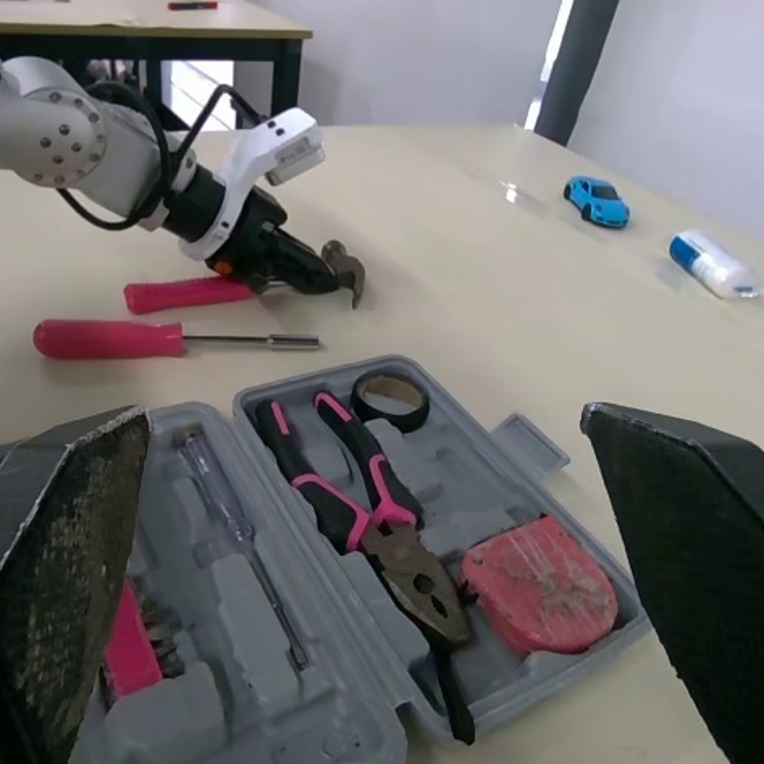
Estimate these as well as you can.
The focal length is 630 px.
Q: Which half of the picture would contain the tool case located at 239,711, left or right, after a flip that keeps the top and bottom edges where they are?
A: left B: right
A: B: right
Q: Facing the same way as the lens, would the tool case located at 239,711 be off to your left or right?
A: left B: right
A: A: left
